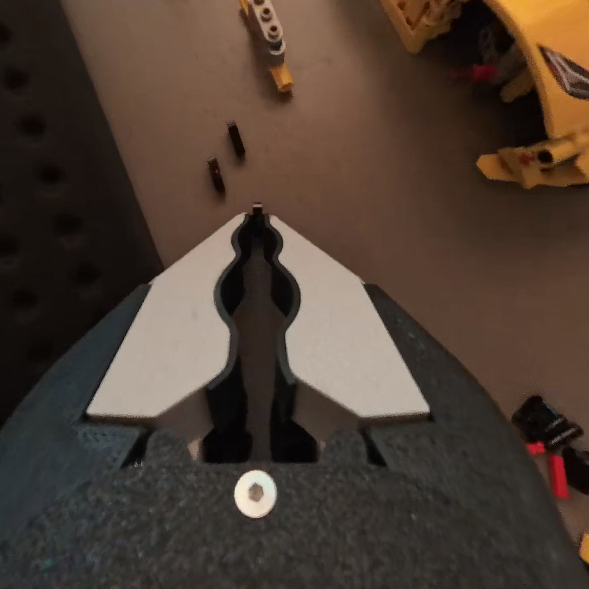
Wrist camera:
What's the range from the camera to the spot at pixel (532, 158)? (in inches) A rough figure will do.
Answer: 5 in
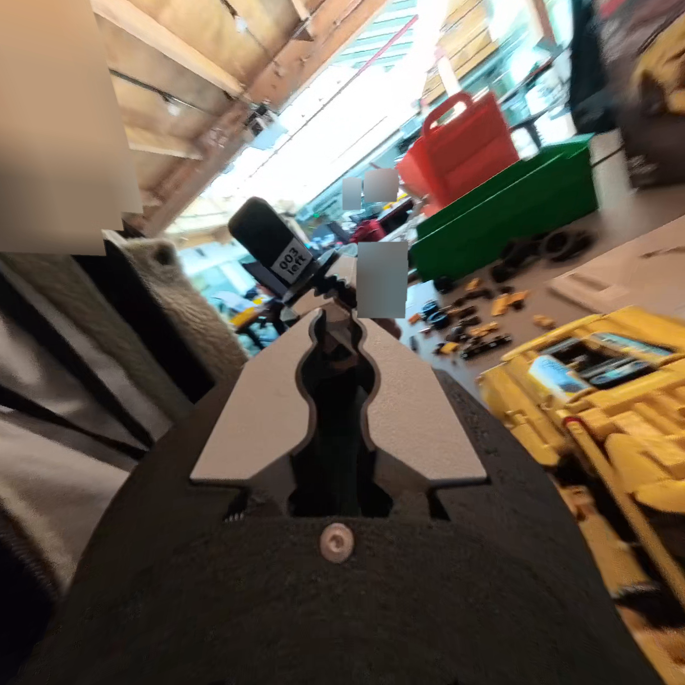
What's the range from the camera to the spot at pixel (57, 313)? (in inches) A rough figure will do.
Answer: 8 in
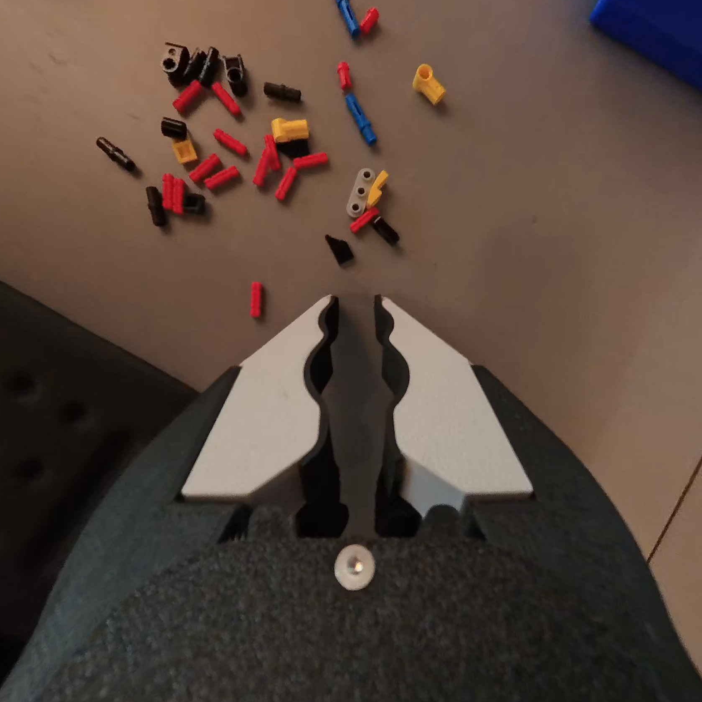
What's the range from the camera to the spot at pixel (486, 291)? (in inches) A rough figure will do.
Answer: 6 in
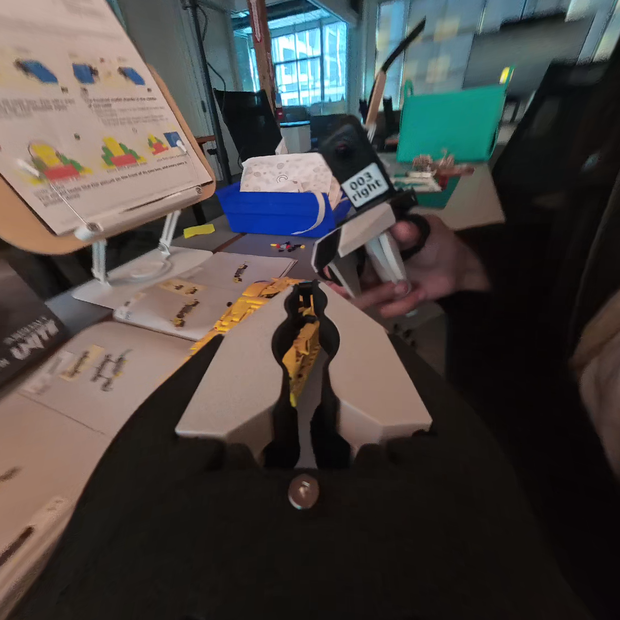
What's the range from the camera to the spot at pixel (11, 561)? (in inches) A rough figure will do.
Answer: 7 in
